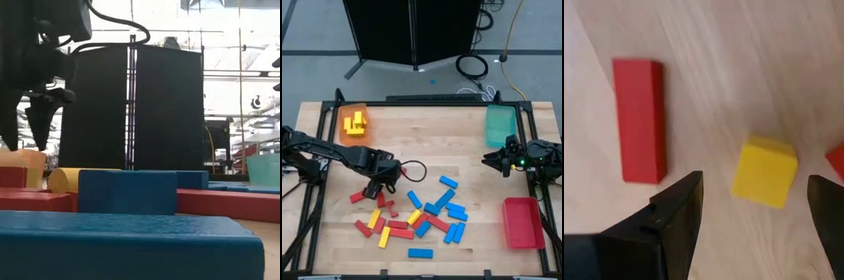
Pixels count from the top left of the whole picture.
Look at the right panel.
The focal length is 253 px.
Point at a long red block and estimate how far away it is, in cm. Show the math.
Location: (639, 120)
Edge pixels: (637, 59), (642, 182)
Size in the image = sqrt((642 - 637)**2 + (182 - 59)**2) = 123 px
Real size ~ 7.3 cm
Depth = focal length * real size / size in the image = 253 * 7.3 / 123 = 15.0 cm
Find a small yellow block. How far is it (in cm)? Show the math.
Location: (765, 171)
Edge pixels: (738, 162), (794, 178)
Size in the image = sqrt((794 - 738)**2 + (178 - 162)**2) = 58 px
Real size ~ 3.0 cm
Depth = focal length * real size / size in the image = 253 * 3.0 / 58 = 13.1 cm
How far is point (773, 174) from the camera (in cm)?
13.1
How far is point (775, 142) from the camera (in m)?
0.15
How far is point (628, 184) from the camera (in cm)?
17.4
